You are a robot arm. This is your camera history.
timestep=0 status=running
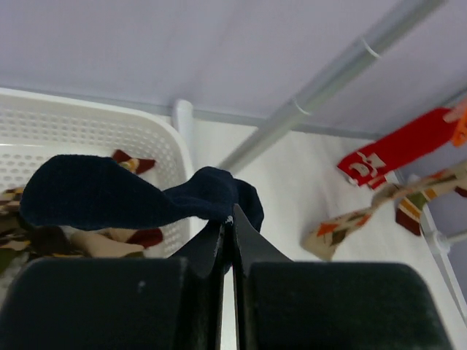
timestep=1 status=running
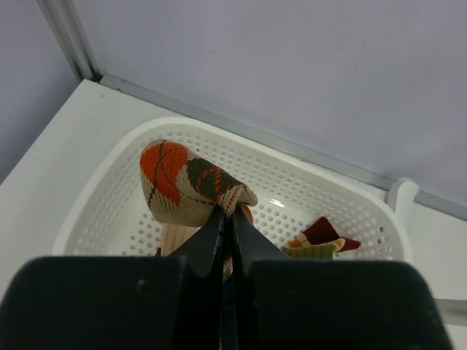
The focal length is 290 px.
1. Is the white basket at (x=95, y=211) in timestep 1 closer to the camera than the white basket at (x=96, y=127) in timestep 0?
yes
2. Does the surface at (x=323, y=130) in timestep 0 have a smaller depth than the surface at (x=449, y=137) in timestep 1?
no
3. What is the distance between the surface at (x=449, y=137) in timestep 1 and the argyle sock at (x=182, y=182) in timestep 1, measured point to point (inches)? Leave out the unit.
15
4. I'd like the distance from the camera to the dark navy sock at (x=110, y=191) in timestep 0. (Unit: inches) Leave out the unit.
5
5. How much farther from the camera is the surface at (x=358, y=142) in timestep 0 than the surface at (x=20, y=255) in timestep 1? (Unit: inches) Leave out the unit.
16
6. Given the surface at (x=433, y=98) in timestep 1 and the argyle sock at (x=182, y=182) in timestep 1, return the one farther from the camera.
surface at (x=433, y=98) in timestep 1
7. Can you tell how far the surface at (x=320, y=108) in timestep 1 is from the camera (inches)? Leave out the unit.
15
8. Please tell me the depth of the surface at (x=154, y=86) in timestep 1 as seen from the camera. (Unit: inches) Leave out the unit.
18
